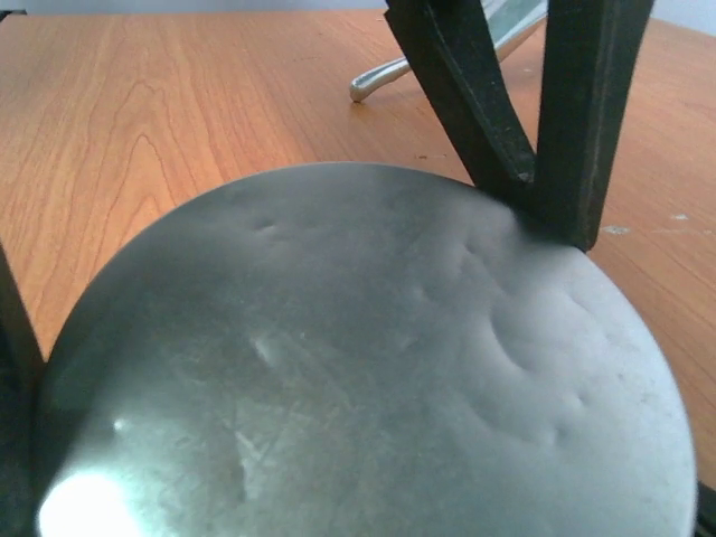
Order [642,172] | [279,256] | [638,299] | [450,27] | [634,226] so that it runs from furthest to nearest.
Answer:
1. [642,172]
2. [634,226]
3. [638,299]
4. [450,27]
5. [279,256]

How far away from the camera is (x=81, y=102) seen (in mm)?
271

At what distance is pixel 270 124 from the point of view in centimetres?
25.9

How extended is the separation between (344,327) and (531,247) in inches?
1.38

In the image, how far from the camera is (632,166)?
242 mm

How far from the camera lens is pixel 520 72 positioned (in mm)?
355

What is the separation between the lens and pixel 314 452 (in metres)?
0.046

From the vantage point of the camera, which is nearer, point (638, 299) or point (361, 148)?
point (638, 299)

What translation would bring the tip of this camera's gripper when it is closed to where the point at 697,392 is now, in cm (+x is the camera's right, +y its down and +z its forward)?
(10.3, 0.4, 3.7)

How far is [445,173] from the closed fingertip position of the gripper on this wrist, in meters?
0.159

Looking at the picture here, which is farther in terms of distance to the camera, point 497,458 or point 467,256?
point 467,256

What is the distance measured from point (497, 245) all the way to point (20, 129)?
27.9 centimetres

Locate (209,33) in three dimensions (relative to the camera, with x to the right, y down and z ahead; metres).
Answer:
(-0.137, -0.215, 0.398)

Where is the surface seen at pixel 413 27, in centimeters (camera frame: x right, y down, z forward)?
(1.1, -5.0, 9.1)

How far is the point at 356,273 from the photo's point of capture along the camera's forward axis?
0.214 ft

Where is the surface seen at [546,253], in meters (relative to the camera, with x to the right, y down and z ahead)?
(0.031, -0.002, 0.071)

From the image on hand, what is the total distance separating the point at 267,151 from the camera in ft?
0.767

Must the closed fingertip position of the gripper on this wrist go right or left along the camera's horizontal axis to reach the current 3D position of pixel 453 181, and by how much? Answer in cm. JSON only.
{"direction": "right", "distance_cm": 1.7}

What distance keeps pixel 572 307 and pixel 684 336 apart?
121mm

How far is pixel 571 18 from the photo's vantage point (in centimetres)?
6.1

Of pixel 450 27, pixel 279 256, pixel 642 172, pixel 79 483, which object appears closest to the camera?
pixel 79 483

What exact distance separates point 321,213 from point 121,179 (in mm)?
173

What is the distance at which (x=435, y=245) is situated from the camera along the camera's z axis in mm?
70

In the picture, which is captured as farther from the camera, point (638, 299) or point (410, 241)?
point (638, 299)

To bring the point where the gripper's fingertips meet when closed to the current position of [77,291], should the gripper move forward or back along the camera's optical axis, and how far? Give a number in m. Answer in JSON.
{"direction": "forward", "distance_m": 0.057}
